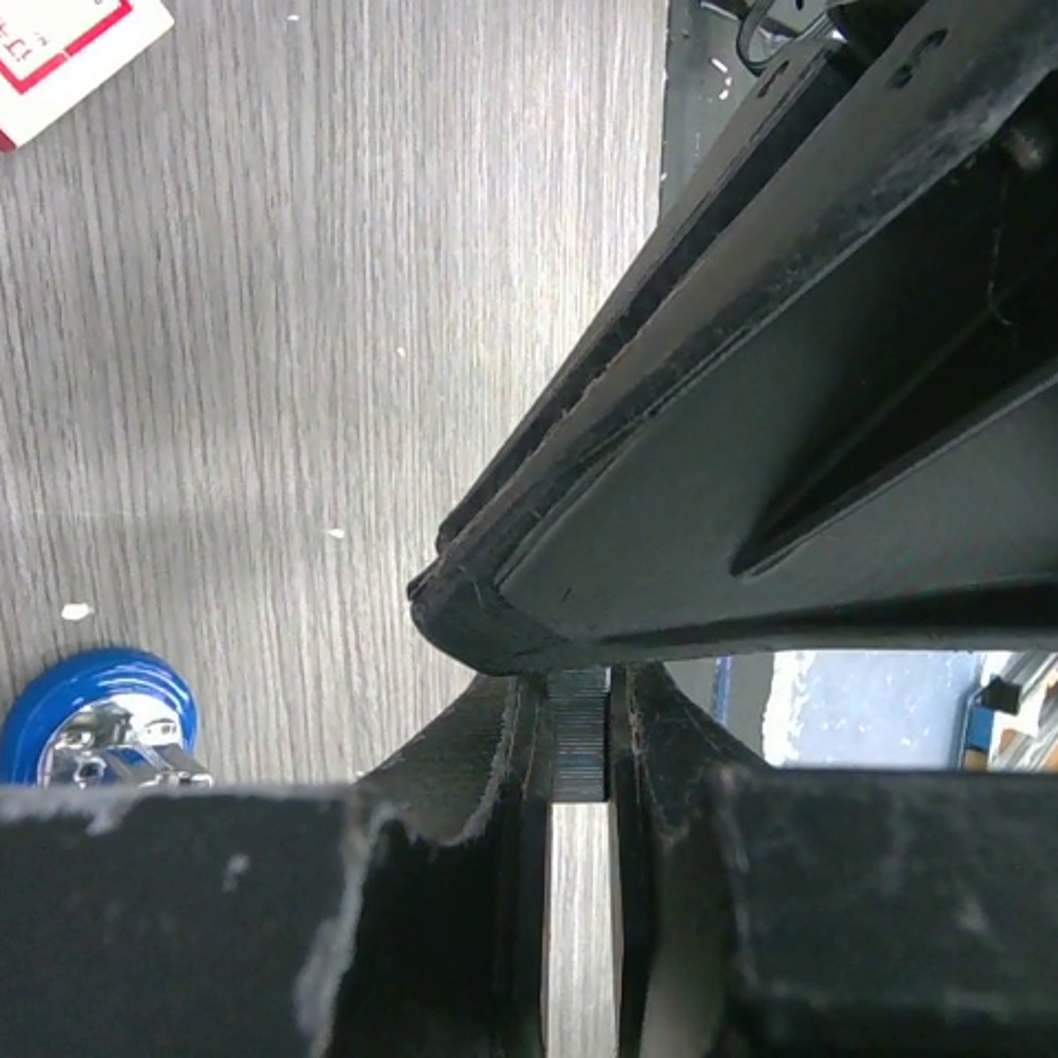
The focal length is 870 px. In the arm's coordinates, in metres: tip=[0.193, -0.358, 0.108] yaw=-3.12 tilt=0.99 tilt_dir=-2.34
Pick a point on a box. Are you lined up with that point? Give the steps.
Box: pixel (12, 60)
Going straight down, the gripper lands at: (291, 544)
Error right in the image ≈ -0.052 m
Error up in the image ≈ 0.093 m
Image right, in the arm's axes = (cos(yaw), sin(yaw)) = (cos(-3.12), sin(-3.12)) = (-1.000, -0.022)
Image up, in the arm's axes = (-sin(yaw), cos(yaw)) = (0.022, -1.000)
Move = error right · image right + error up · image up = -0.052 · (-1.000, -0.022) + 0.093 · (0.022, -1.000) = (0.054, -0.092) m
Goal = tip + move = (0.193, -0.358) + (0.054, -0.092) = (0.247, -0.450) m
Distance to move = √(0.054² + (-0.092)²) = 0.107 m
Lined up (within 0.02 m)? 0.107 ≥ 0.02, so no
